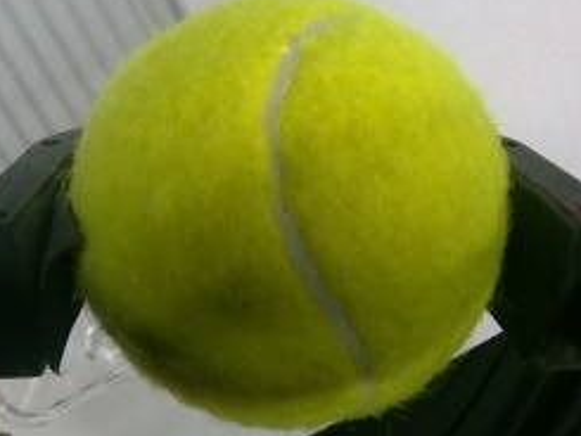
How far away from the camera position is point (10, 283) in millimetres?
71

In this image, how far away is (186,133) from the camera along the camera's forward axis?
0.066 metres

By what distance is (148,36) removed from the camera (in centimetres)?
19.1

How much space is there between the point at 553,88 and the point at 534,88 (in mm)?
10

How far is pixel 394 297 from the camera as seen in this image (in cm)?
6.9

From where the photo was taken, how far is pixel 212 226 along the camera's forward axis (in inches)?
2.60

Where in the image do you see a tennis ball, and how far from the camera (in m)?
[288, 204], 0.064 m

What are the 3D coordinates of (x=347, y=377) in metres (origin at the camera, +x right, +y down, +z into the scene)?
(0.008, 0.022, 0.072)

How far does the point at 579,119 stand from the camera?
25.4 cm

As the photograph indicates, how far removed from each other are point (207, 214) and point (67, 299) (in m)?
0.035

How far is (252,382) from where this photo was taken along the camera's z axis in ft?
0.237

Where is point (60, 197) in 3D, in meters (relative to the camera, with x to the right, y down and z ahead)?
(-0.039, -0.003, 0.084)

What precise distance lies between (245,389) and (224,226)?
24mm

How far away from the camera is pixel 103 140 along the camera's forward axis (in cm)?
7.3

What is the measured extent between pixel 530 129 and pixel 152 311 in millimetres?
227

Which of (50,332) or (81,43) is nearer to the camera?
(50,332)
